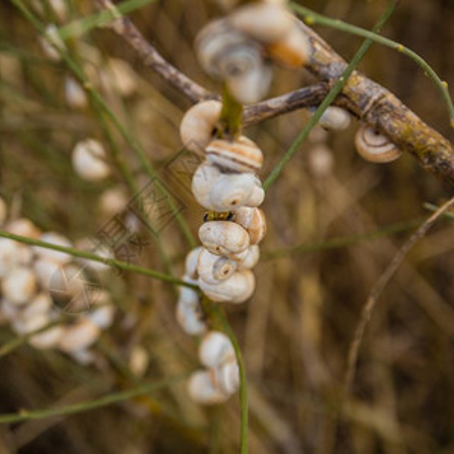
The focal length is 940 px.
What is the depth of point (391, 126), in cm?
27.6
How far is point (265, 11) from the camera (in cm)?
18.8
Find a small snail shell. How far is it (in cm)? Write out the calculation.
Location: (235, 155)
Opposite edges: (205, 150), (262, 159)
Apparent span = √((262 − 205)² + (159 − 150)²) = 58 px
Real span ≈ 1.4 cm
Depth = focal length × real span / apparent span = 940 × 1.4 / 58 = 22.7 cm
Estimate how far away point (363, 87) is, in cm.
27.8
